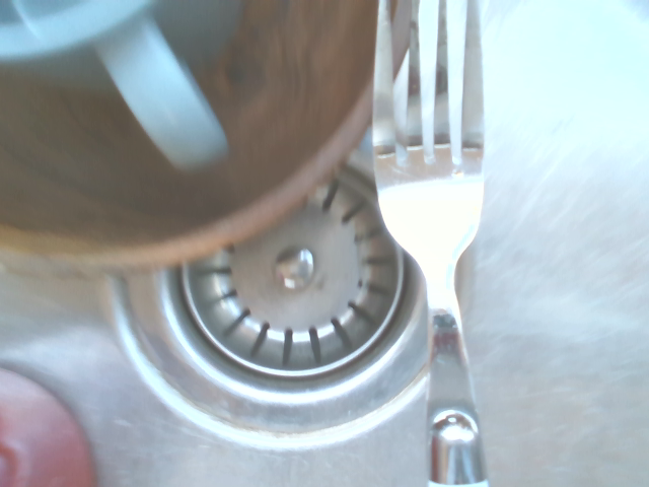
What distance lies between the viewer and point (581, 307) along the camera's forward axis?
8.93 inches

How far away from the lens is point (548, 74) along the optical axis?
22.8cm

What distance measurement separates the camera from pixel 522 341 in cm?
22.7

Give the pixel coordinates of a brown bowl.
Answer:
(260, 167)

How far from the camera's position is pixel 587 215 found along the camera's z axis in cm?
22.7

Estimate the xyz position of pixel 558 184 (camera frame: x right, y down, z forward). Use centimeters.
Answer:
(8.6, -2.0, 22.8)

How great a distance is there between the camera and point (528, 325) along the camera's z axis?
22.8 centimetres

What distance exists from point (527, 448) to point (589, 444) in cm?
2.2

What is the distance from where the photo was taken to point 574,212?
0.228 metres

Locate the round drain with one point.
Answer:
[294, 269]

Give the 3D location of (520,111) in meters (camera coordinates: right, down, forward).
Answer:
(0.072, -0.047, 0.229)

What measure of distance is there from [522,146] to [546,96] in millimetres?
20

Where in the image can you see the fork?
[426,203]

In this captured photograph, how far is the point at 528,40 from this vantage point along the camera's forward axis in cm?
22.9

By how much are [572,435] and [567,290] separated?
53 mm

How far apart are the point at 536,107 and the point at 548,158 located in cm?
2.0

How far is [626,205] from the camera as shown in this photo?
22.7 centimetres
